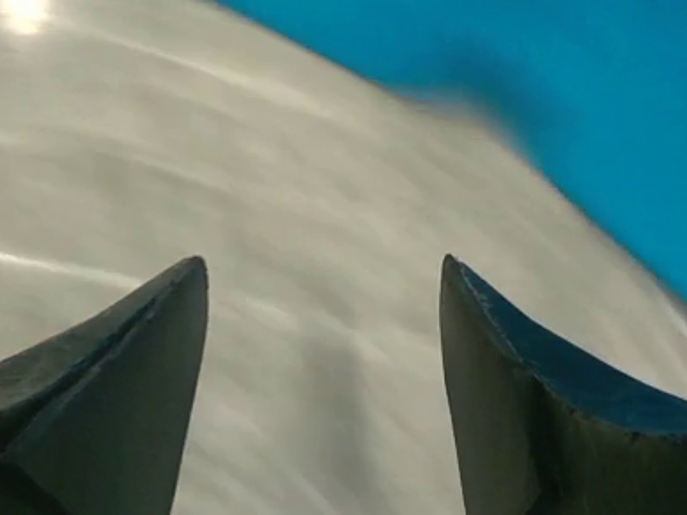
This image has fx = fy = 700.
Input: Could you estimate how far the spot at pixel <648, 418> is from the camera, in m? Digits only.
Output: 0.070
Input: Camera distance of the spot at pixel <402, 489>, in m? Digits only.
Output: 0.262
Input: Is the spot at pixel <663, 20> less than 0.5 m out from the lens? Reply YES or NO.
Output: YES
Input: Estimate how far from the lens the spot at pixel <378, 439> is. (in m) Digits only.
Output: 0.257
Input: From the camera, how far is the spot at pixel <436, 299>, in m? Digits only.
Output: 0.248
